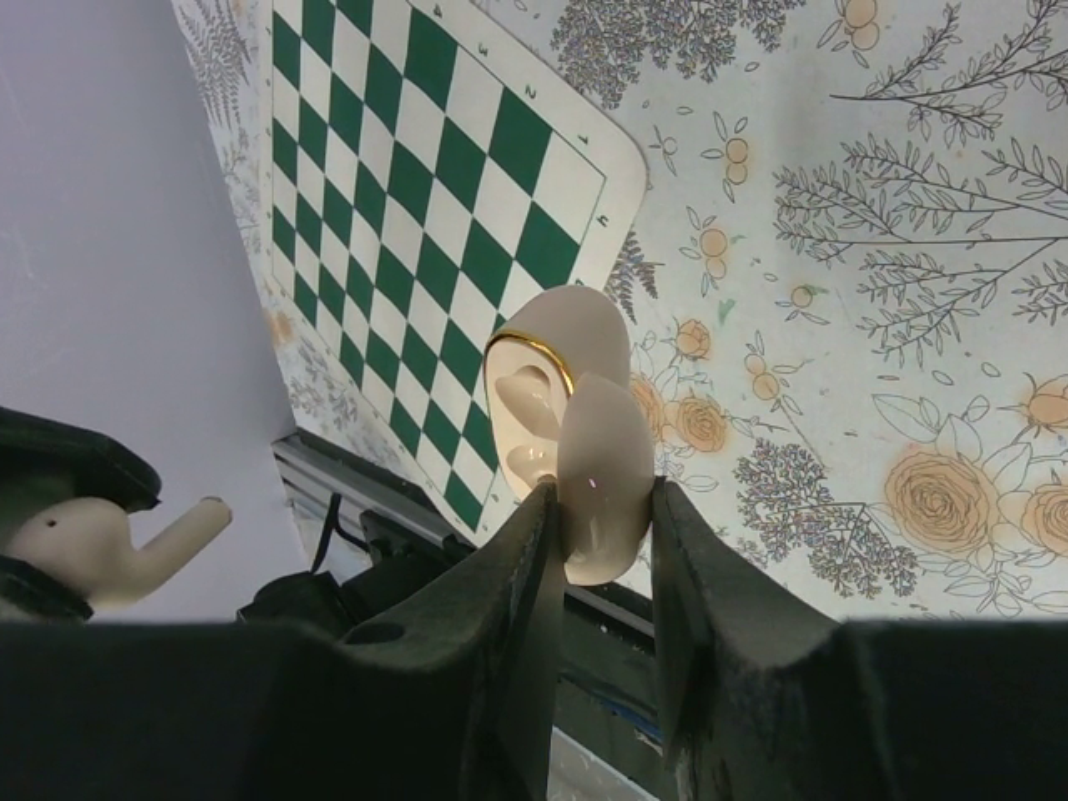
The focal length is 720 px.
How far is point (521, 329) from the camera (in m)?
0.141
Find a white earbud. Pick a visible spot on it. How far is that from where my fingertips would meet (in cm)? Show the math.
Where the fingertips would meet: pixel (606, 497), depth ≈ 14.9 cm
White earbud: pixel (70, 541), depth ≈ 9.7 cm
Forward = object depth − fingertip depth = 9.7 − 14.9 = -5.2 cm
Right of the fingertips ≈ -7.3 cm
Down from the fingertips ≈ 0.0 cm
Distance = √(forward² + right² + down²) = √((-5.2)² + (-7.3)² + 0.0²) = 9.0 cm
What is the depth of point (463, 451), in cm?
48.6
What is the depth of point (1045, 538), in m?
0.234
